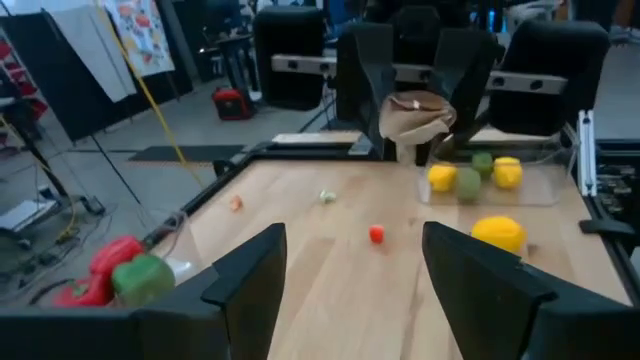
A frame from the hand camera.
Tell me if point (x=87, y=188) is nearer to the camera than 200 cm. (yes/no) no
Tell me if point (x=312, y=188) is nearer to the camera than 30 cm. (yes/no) no
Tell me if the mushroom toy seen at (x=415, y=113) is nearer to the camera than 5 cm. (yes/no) no
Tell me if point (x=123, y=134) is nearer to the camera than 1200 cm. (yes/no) yes
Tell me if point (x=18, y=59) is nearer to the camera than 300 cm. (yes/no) no
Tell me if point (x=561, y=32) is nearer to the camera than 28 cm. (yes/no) yes
